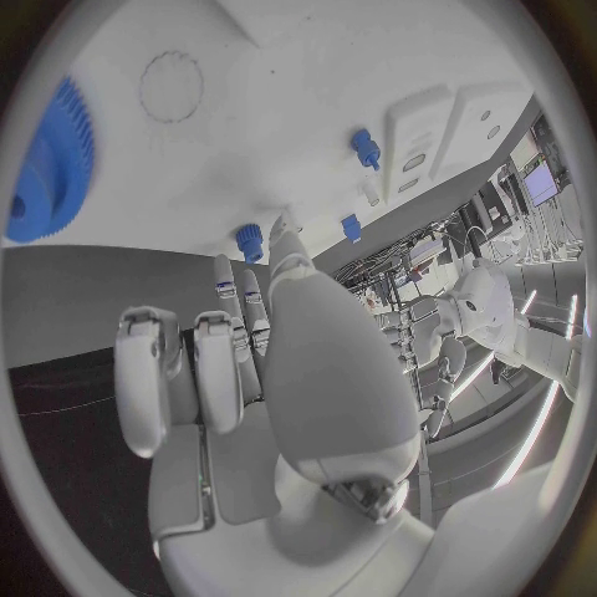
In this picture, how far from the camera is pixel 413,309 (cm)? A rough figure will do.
It's roughly 21 cm from the lens.
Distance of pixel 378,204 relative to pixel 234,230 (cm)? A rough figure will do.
Roughly 17 cm in a straight line.
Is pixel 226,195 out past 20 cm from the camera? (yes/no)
no
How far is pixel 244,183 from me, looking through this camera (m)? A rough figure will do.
That's 0.09 m.
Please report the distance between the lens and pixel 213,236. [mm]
Looks like 117 mm.
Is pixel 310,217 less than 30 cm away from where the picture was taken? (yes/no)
yes
